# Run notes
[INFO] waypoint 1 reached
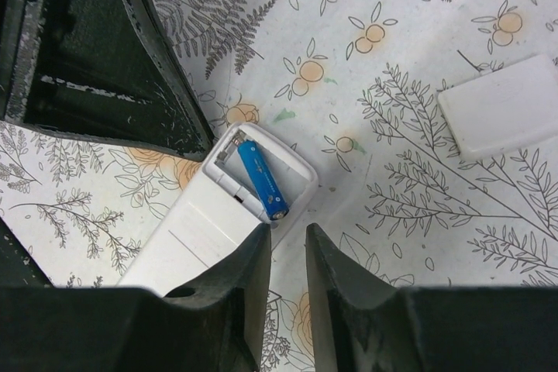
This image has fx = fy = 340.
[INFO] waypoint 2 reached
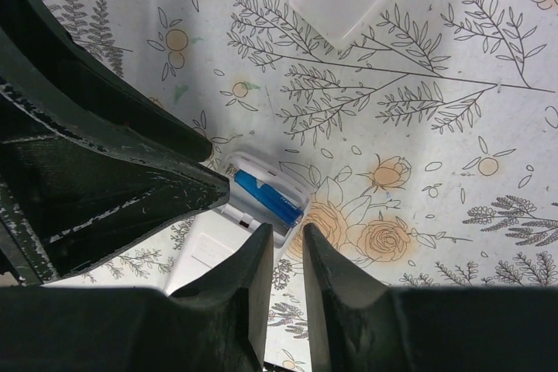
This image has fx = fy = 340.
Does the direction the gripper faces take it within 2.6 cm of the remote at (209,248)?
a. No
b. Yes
a. No
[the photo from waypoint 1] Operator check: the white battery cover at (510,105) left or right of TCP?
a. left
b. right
b. right
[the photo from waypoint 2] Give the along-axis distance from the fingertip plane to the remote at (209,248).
1.6 cm
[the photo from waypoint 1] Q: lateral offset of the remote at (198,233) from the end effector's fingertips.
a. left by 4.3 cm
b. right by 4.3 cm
a. left by 4.3 cm
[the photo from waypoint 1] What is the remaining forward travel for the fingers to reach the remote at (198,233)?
0.7 cm
